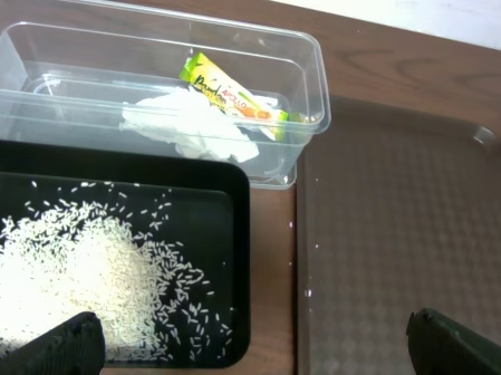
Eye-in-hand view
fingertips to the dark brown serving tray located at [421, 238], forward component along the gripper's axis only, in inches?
approx. 10.8in
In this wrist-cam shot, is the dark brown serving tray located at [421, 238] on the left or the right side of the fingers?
right
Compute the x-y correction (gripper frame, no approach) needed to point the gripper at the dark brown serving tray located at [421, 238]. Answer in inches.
right: 7.4in and down: 5.6in
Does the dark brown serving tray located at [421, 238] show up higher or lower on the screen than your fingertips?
higher
